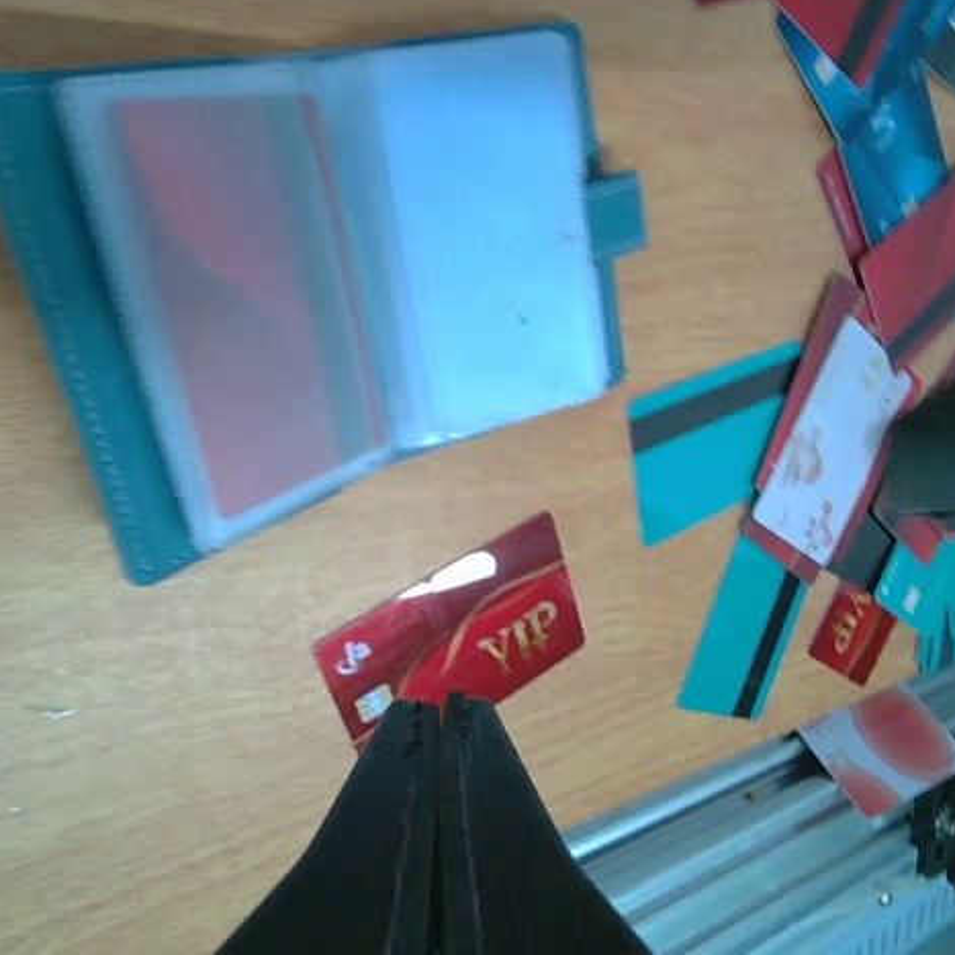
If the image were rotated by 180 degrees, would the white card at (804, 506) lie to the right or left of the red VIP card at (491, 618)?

Left

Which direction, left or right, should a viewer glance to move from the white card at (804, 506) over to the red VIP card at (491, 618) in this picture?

Left

